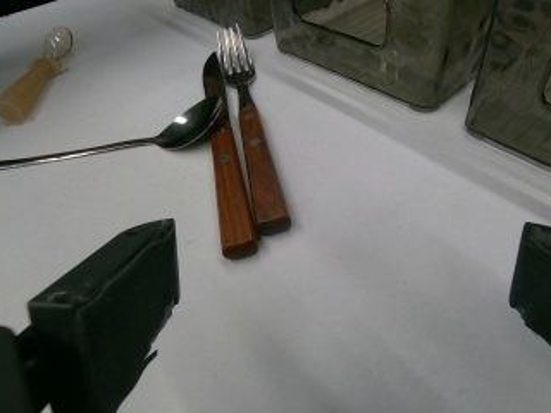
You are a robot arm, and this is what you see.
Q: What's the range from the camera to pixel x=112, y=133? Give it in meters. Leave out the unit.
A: 0.263
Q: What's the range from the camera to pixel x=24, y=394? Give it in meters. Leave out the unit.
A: 0.049
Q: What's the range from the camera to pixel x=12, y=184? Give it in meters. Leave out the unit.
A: 0.242
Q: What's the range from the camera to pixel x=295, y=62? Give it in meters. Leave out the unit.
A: 0.286
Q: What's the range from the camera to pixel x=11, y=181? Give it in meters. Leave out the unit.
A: 0.245
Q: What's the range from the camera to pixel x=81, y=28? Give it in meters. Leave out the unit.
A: 0.415
